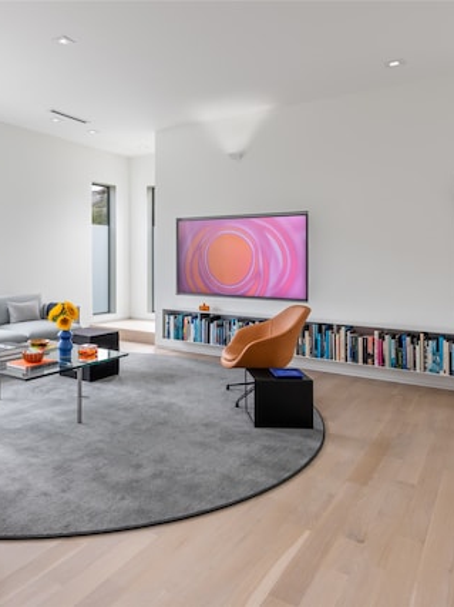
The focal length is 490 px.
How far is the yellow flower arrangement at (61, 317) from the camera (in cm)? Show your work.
Opposite edges: (47, 316), (78, 316)
Real size ≈ 26.8 cm
Apparent size = 78 - 47 = 31 px
Distance from the camera = focal length × real size / apparent size = 490 × 26.8 / 31 = 423.6 cm
